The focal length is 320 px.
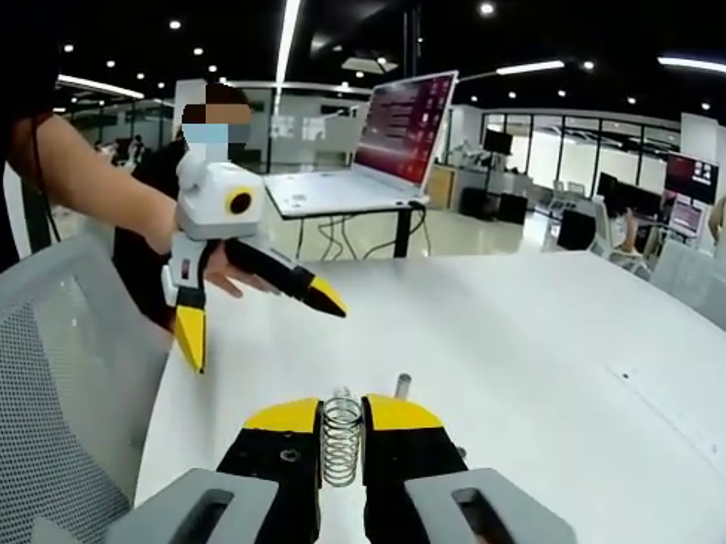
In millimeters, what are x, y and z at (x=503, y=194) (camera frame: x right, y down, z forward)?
(2348, -1253, 4785)

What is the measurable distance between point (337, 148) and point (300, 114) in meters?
0.886

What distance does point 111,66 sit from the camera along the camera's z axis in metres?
3.186

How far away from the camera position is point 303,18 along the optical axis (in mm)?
3088

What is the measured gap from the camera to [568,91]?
4112mm

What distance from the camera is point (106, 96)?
358.5 centimetres

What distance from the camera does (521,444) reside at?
9.72 inches

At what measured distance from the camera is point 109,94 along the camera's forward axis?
11.820ft

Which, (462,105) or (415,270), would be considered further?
(462,105)

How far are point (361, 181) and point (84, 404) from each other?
0.641 meters

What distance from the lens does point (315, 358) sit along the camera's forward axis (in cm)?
35.9

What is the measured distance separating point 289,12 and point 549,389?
155.42 inches

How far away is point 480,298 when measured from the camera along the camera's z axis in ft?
1.787

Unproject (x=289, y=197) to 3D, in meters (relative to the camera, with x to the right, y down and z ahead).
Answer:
(-0.125, -0.129, 0.526)

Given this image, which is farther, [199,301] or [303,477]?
[199,301]

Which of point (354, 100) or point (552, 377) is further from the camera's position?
point (354, 100)

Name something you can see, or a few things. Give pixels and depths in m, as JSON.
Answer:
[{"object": "spring", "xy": [342, 443], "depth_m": 0.112}]

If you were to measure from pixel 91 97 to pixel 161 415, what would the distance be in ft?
21.393
